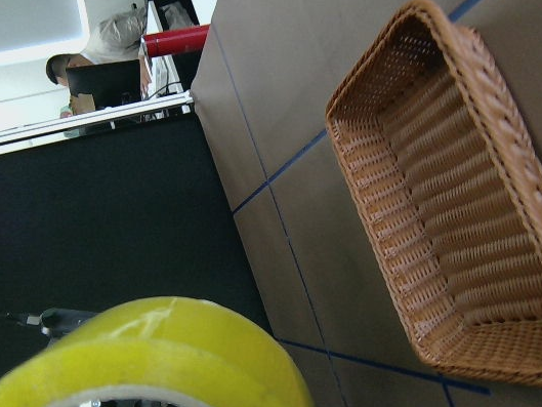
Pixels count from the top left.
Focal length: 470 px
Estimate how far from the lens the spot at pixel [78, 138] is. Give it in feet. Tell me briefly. 4.5 ft from the camera.
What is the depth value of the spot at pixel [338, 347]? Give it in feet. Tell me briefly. It's roughly 3.1 ft from the lens.
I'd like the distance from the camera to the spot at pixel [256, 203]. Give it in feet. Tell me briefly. About 3.9 ft.
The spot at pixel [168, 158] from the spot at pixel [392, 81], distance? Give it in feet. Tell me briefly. The distance is about 3.3 ft.
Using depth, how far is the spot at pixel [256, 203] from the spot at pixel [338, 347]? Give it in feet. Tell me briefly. That's roughly 1.4 ft.
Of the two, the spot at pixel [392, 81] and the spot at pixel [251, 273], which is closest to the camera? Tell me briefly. The spot at pixel [392, 81] is in front.
